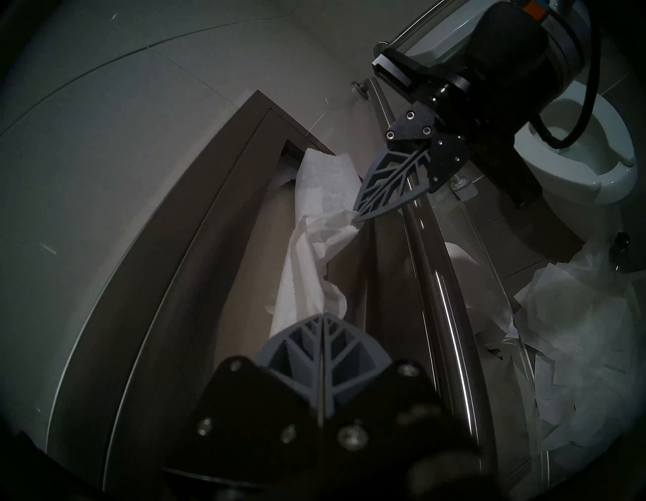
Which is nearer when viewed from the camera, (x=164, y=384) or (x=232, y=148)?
(x=164, y=384)

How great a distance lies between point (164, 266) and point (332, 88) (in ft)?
2.040

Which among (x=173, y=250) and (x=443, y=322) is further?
(x=443, y=322)

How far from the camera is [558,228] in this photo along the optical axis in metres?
0.847

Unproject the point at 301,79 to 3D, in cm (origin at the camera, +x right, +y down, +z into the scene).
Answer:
(-4.0, -33.6, 44.7)

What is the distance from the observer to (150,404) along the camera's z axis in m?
0.090

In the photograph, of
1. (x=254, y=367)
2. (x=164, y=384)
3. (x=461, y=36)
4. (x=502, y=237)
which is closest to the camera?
(x=254, y=367)

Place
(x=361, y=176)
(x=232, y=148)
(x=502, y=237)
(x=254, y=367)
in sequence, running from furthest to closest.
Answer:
1. (x=502, y=237)
2. (x=361, y=176)
3. (x=232, y=148)
4. (x=254, y=367)

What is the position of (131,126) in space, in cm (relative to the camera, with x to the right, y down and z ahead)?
(-13.7, -9.1, 15.1)

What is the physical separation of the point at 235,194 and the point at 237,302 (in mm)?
82

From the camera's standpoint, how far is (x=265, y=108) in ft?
0.911

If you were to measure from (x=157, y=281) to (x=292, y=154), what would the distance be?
22.3cm

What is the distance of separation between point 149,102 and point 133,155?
0.065m

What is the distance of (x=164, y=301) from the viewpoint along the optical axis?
0.116 m

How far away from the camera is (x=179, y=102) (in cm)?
19.5

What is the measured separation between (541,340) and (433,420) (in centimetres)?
100.7

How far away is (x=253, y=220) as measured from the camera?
0.606 ft

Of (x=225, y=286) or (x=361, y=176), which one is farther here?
(x=361, y=176)

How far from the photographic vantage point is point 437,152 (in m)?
0.149

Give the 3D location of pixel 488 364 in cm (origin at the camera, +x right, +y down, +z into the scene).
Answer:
(30.2, 20.5, 40.3)

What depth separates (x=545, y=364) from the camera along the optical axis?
0.671m

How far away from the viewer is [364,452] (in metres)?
0.044

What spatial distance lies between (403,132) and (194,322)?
0.169 metres
